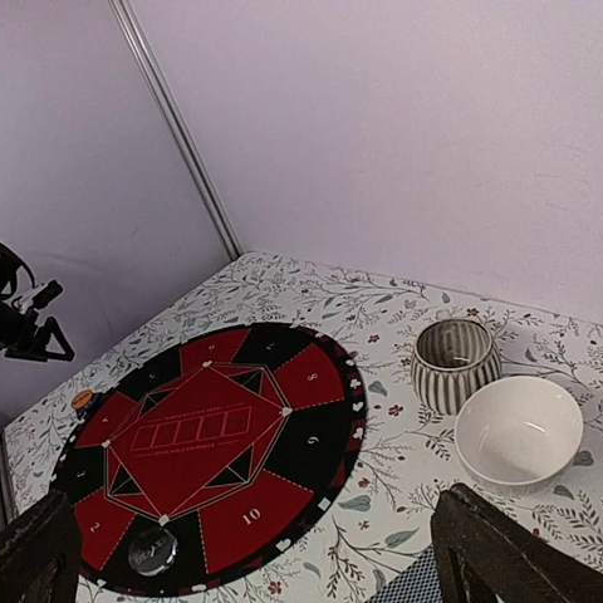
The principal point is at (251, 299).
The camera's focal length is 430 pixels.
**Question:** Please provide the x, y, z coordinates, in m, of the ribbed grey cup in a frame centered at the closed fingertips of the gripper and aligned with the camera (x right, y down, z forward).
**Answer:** (0.214, 0.006, 0.353)

